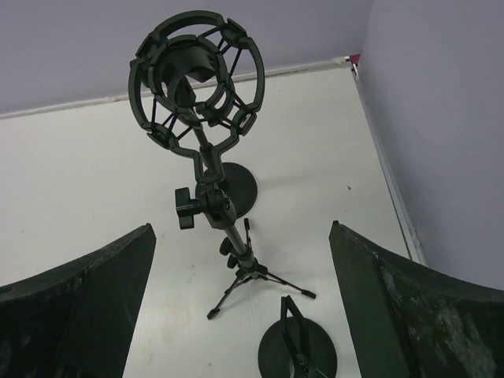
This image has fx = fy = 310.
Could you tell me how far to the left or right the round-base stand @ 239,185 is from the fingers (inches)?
0.7 in left
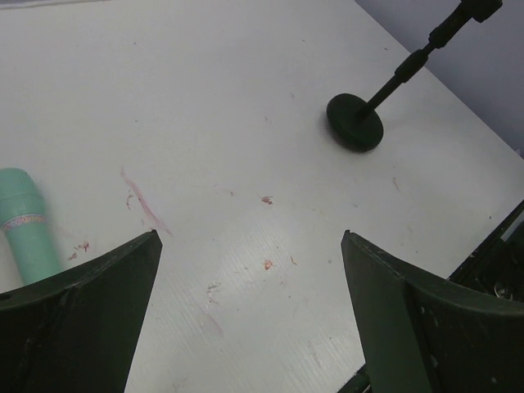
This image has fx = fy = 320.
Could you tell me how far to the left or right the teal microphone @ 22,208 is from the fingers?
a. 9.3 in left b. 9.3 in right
a.
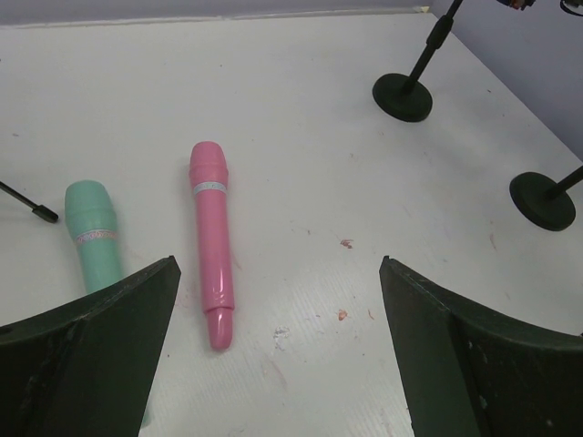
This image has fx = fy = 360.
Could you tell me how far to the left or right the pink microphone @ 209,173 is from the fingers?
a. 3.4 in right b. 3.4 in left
b.
